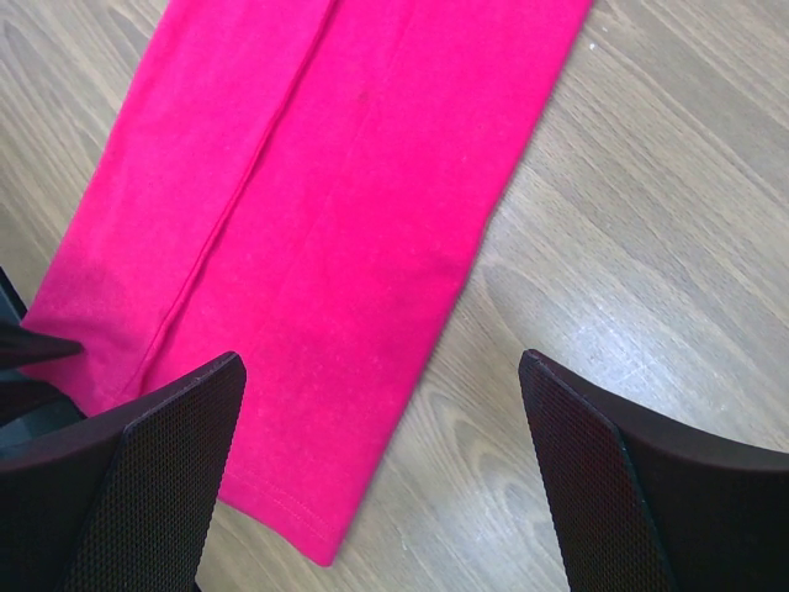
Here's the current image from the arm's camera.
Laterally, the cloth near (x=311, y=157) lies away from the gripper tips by 4.4cm left.
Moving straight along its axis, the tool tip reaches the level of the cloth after 16.7cm.
